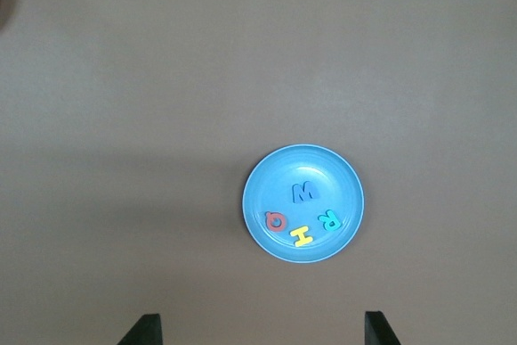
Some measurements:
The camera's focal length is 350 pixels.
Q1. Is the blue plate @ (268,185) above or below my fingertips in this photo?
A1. The blue plate @ (268,185) appears above the fingertips in the photo.

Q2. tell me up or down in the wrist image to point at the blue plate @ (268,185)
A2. In the picture, up.

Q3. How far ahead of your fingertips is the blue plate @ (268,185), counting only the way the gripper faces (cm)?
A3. About 41 cm along the axis.

